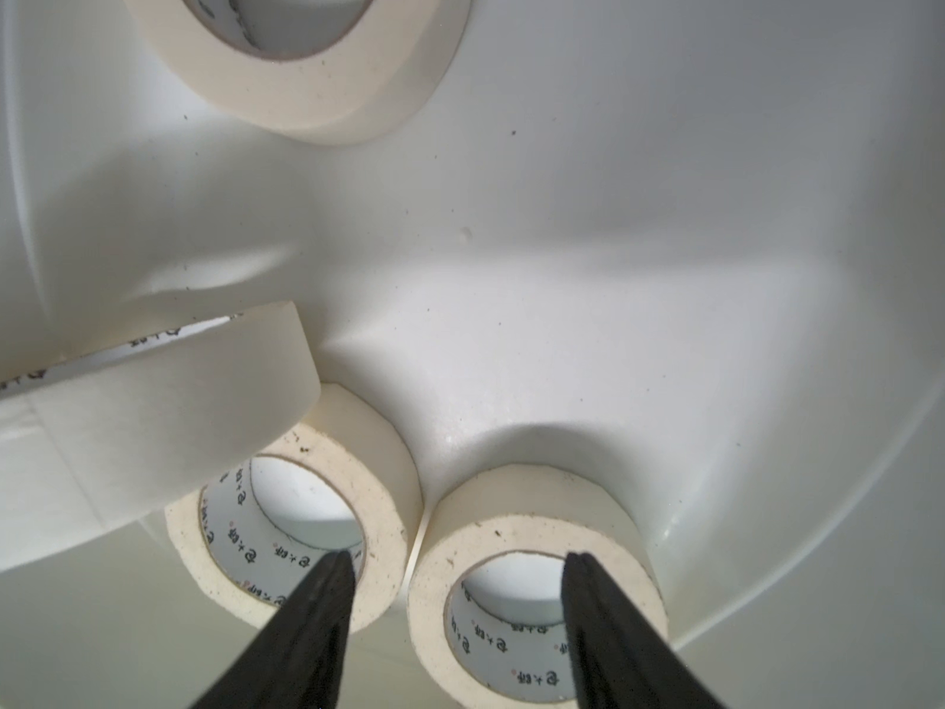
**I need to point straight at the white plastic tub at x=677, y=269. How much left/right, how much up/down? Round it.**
9 cm to the right, 4 cm up.

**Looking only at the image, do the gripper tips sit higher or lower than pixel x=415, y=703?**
Higher.

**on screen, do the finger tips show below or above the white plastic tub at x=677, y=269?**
Below.

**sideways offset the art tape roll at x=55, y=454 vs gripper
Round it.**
10 cm to the left.

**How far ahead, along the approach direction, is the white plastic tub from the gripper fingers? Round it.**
Roughly 10 cm.

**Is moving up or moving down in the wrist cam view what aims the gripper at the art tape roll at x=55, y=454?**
Up.

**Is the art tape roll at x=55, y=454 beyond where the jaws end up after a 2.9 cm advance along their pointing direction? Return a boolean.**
False

